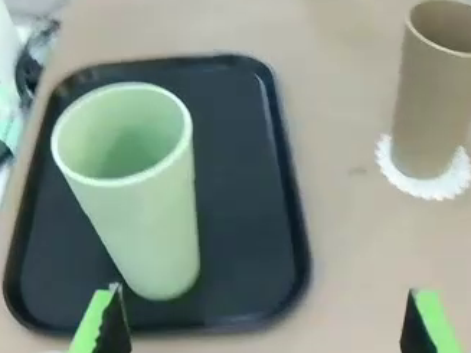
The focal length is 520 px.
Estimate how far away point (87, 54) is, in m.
0.650
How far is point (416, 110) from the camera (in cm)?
42.3
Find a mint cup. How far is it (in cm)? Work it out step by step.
Position in the image: (123, 149)
Endpoints: (75, 194), (193, 188)
Size in pixels = sqrt((193 - 75)^2 + (194 - 188)^2) = 118 px
Physical size: about 7.5 cm
Depth = focal length * physical size / size in pixels = 520 * 7.5 / 118 = 33.1 cm
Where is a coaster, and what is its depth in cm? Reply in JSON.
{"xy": [445, 186], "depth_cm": 47.5}
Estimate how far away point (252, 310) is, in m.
0.393
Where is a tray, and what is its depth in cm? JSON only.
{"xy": [254, 278], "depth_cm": 41.3}
